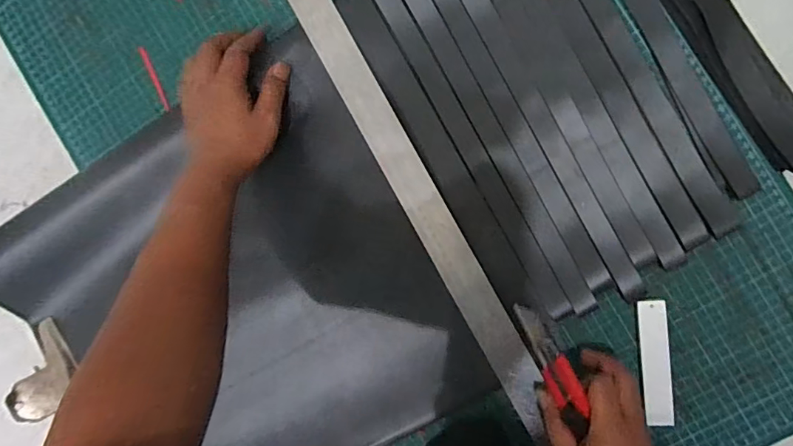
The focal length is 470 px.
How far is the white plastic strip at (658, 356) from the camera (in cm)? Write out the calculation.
Edge pixels: (650, 299), (660, 427)
True span ≈ 12.1 cm
Span in the image = √((660 - 650)² + (427 - 299)²) = 128 px
Depth = focal length × true span / span in the image = 470 × 12.1 / 128 = 44.4 cm
